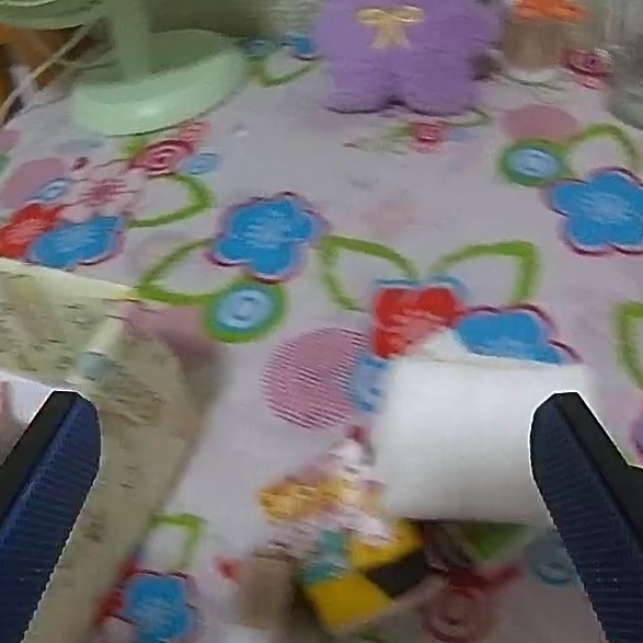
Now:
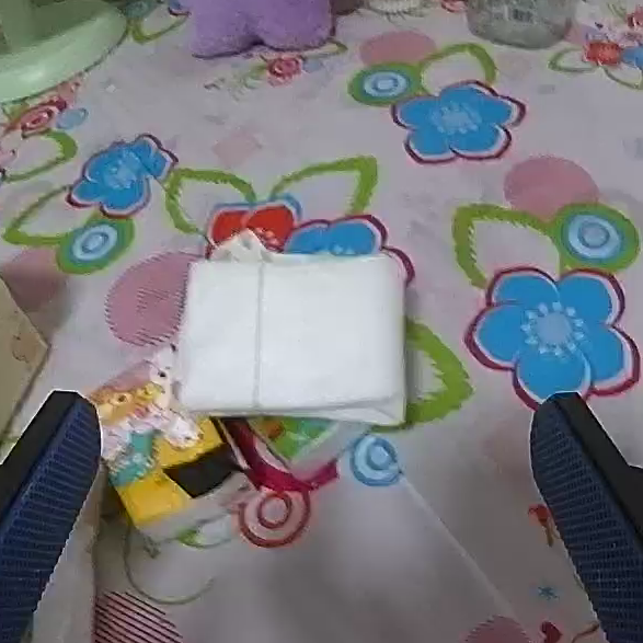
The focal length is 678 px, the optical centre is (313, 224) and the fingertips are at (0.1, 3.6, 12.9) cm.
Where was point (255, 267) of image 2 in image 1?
[460, 369]
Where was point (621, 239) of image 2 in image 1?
out of view
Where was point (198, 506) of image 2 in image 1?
[391, 606]
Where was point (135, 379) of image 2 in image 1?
[319, 473]
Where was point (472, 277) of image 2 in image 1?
[635, 378]
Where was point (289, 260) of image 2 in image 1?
[491, 363]
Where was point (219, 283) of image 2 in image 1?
[420, 382]
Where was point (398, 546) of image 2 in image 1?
out of view
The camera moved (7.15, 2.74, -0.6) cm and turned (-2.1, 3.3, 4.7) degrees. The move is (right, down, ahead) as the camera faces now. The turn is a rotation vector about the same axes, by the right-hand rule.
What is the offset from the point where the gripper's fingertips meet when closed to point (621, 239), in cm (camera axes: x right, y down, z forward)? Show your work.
Same point in image 1: out of view, so can't triangulate
Estimated depth ≈ 32.4 cm
Right of the camera ≈ 15.9 cm
Down from the camera ≈ 0.8 cm
Offset = (right, down, depth) − fingertips = (15.9, 0.8, 32.4) − (0.1, 3.6, 12.9) = (15.8, -2.8, 19.5) cm
If I closed now, would that point be between the fingertips? no
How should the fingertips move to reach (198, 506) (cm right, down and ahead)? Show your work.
Same point in image 1: (391, 606)
Lens distortion: too large to triangulate
Estimated depth ≈ 23.8 cm
Right of the camera ≈ -4.3 cm
Down from the camera ≈ 10.7 cm
Offset = (right, down, depth) − fingertips = (-4.3, 10.7, 23.8) − (0.1, 3.6, 12.9) = (-4.4, 7.1, 10.9) cm
If I closed now, would that point be between the fingertips? no
